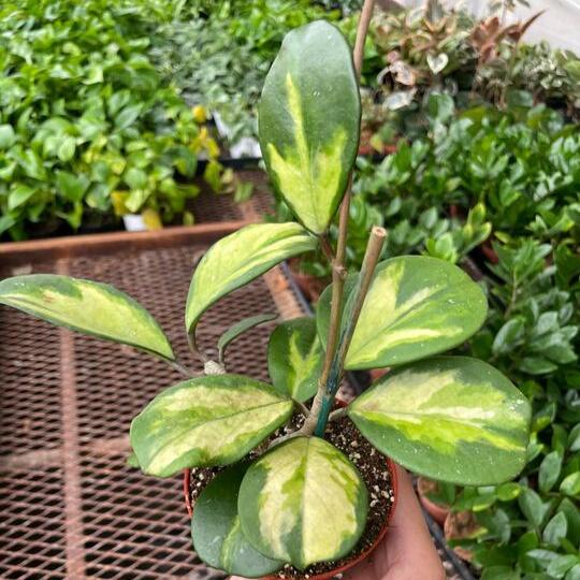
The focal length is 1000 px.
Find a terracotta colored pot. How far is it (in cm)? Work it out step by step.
Pixel: (347, 564)
Opposite edges: (186, 504), (388, 527)
Span in the image = √((388 - 186)² + (527 - 504)²) = 203 px
Physical span ≈ 11.4 cm
Distance = focal length · physical span / span in the image = 1000 · 11.4 / 203 = 56.2 cm
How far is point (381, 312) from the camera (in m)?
0.509
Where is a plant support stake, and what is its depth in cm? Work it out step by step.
Pixel: (351, 324)
Opposite edges: (317, 434), (379, 228)
Span in the image = √((379 - 317)² + (434 - 228)²) = 215 px
Physical span ≈ 9.9 cm
Distance = focal length · physical span / span in the image = 1000 · 9.9 / 215 = 46.0 cm
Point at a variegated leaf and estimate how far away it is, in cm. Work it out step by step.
Pixel: (310, 121)
Opposite edges: (308, 229), (313, 23)
Span in the image = √((313 - 308)² + (229 - 23)²) = 206 px
Physical span ≈ 9.1 cm
Distance = focal length · physical span / span in the image = 1000 · 9.1 / 206 = 44.2 cm
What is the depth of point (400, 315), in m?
0.497
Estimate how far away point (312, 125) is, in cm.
44.3
